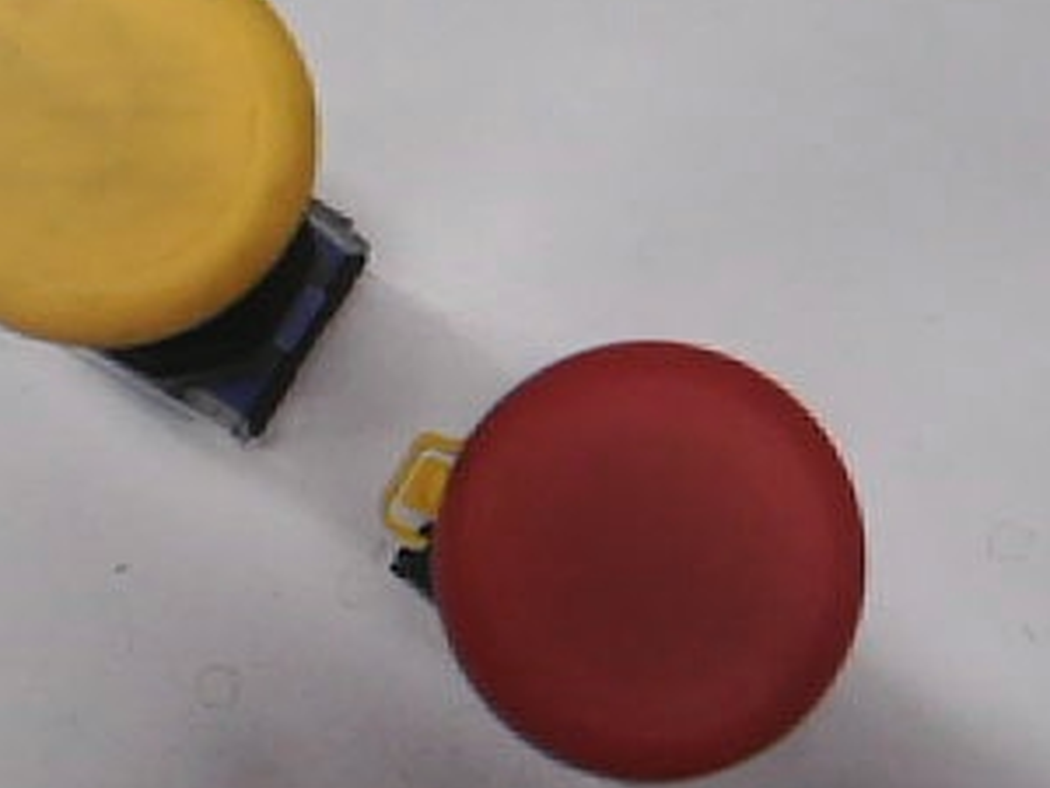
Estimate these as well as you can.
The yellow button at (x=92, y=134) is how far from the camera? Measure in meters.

0.151m

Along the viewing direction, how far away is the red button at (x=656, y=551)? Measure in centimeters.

15.0cm

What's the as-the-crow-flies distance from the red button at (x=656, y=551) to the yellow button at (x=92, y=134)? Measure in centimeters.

6.1cm

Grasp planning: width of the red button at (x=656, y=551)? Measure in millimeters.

39mm

